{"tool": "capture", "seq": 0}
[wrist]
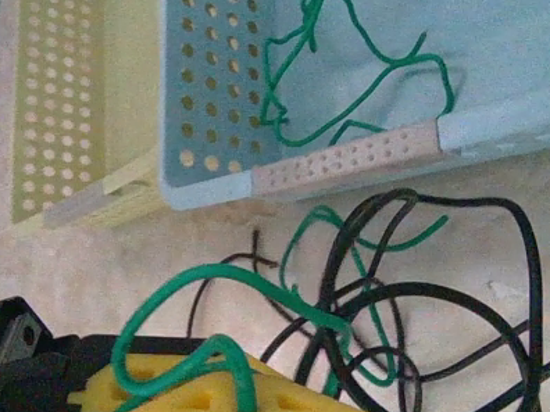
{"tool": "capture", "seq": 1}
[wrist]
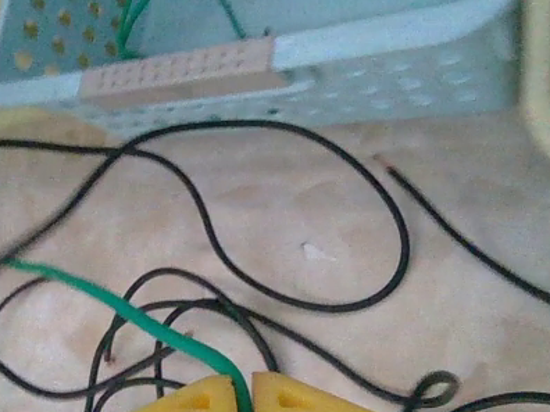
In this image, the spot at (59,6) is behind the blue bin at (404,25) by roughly 116 mm.
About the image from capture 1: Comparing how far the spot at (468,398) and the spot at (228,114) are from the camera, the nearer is the spot at (468,398).
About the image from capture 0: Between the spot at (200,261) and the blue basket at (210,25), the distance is 155 mm.
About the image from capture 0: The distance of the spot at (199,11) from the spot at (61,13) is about 242 mm.
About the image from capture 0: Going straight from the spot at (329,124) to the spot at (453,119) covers 118 mm.
